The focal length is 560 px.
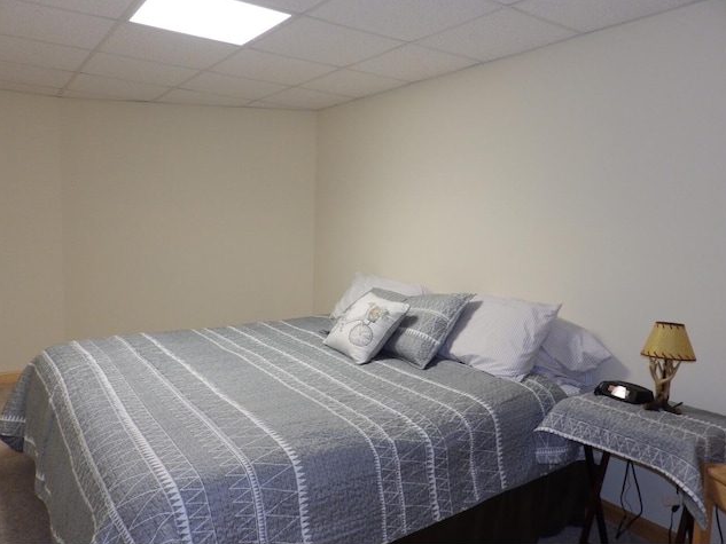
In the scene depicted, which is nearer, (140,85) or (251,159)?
(140,85)

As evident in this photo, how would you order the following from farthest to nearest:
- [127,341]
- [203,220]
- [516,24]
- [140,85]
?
[203,220]
[140,85]
[127,341]
[516,24]

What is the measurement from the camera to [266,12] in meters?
2.38

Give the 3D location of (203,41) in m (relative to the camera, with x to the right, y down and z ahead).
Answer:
(-0.79, -1.14, 2.78)

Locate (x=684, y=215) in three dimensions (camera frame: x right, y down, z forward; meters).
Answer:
(1.32, -0.23, 2.30)

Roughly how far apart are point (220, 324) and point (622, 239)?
3.28 m

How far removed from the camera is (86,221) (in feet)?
13.9

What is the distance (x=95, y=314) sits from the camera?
4334 millimetres

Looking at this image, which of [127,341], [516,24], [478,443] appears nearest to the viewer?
[478,443]

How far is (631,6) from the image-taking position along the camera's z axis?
2.24 m

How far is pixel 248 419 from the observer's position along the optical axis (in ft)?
6.34

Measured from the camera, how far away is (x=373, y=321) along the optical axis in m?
2.77

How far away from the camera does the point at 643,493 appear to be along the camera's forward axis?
2.47 meters

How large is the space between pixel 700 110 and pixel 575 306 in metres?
1.00

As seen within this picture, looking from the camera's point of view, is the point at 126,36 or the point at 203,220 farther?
the point at 203,220

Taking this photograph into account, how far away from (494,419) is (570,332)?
0.73 meters

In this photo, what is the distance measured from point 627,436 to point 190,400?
1.57 meters

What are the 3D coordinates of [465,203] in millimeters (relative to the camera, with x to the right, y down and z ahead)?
(601, -405, 3309)

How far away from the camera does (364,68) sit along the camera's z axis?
3238mm

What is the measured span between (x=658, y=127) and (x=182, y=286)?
3.56 m

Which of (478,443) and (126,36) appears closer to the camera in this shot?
(478,443)

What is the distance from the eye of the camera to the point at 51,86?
375 centimetres

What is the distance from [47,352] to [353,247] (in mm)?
2260
